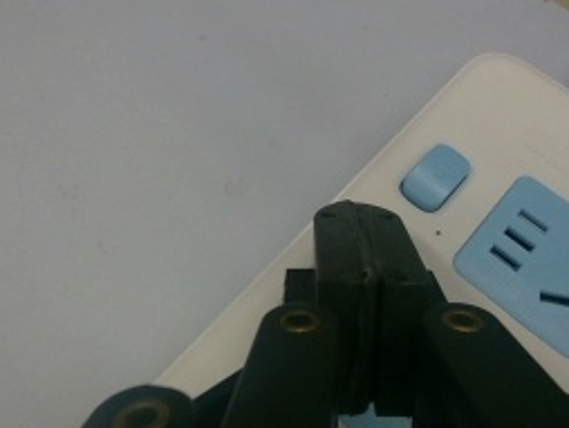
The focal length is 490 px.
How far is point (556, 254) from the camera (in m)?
0.11
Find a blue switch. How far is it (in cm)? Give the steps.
Position in the image: (435, 175)
Edges: (418, 161), (452, 194)
Apparent size = sqrt((452 - 418)**2 + (194 - 161)**2) = 47 px
Actual size ~ 1.2 cm
Depth = focal length * actual size / apparent size = 490 * 1.2 / 47 = 12.5 cm
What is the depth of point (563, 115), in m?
0.13
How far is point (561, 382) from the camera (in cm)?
10.2
